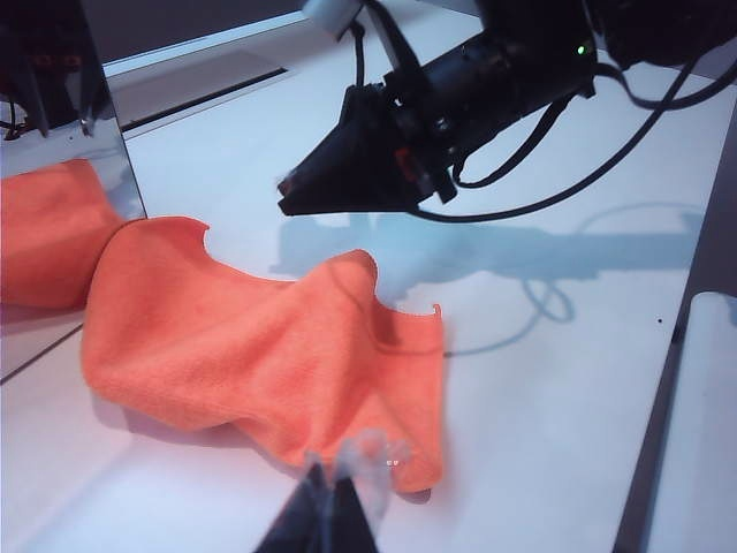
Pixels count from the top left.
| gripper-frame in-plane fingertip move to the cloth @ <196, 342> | 0.099 metres to the left, then 0.103 metres down |
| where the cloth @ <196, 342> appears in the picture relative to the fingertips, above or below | above |
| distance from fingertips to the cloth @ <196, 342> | 0.234 metres |
